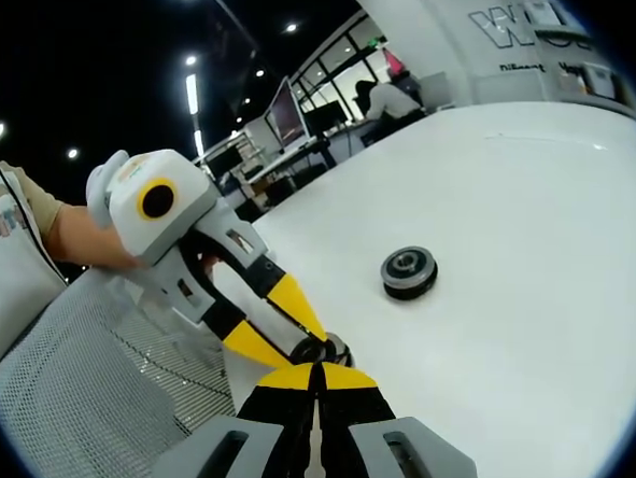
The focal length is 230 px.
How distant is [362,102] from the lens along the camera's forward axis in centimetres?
283.2

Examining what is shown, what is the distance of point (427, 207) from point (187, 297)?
0.829ft

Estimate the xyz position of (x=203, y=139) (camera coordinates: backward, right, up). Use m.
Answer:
(-3.949, -2.318, 2.071)

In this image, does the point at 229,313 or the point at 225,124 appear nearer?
the point at 229,313

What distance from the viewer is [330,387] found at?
0.247 ft

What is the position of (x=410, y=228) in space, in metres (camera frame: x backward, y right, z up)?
(-0.225, 0.096, 0.011)

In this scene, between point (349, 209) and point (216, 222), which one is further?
point (349, 209)

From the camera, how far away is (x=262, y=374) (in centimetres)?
15.5

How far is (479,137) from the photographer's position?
14.08 inches

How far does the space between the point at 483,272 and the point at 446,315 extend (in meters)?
0.046

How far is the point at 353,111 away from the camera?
3371 millimetres

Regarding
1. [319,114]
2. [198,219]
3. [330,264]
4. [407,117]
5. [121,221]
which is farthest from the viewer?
[319,114]

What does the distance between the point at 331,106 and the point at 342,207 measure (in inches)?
99.74

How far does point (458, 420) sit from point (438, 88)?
2507 mm

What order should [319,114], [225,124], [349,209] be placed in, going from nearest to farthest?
[349,209] → [319,114] → [225,124]

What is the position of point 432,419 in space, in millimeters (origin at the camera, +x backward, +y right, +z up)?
(-75, 57, -88)

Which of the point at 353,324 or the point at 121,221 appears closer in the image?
the point at 121,221

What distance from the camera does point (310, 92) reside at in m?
3.683

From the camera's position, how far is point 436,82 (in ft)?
5.365

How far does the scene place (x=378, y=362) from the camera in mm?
122

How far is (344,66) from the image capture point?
288.4 centimetres

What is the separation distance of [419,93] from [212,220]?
2.544m

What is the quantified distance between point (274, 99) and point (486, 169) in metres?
0.863
